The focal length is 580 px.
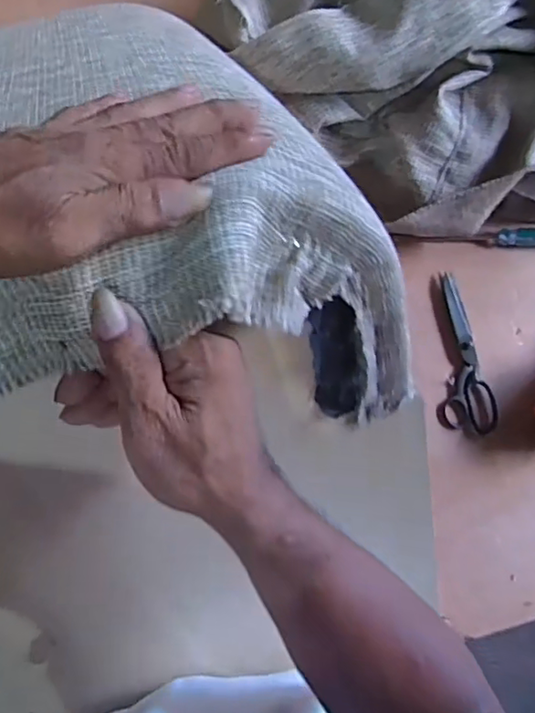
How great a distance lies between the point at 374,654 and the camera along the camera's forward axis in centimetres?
33.0

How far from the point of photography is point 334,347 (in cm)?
36.6

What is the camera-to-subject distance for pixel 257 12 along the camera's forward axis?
655mm

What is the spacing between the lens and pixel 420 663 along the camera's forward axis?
333mm

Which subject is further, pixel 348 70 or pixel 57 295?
pixel 348 70

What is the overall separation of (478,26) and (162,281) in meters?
0.524

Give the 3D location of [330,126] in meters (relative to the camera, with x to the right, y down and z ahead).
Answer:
(0.074, -0.271, 0.681)

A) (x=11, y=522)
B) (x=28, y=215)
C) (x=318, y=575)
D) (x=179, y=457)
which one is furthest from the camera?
(x=11, y=522)

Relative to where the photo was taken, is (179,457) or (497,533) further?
(497,533)

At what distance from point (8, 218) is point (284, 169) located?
138 millimetres

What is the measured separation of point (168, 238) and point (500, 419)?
51.7 centimetres

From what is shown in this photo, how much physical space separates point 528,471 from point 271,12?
600 mm

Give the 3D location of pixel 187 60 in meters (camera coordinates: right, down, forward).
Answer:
(-0.060, -0.225, 0.444)

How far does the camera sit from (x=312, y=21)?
24.68 inches

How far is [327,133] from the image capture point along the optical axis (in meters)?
0.684

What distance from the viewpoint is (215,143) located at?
0.946 ft

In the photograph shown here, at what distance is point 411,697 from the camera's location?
334 millimetres

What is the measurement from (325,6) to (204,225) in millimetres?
494

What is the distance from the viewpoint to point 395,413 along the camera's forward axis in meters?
0.415

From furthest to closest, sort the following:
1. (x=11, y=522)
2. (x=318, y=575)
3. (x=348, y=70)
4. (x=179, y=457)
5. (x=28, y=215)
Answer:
1. (x=348, y=70)
2. (x=11, y=522)
3. (x=318, y=575)
4. (x=179, y=457)
5. (x=28, y=215)

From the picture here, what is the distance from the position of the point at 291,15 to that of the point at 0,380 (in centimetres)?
55.1

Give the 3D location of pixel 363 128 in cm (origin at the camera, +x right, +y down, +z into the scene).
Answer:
(11.4, -26.9, 68.2)
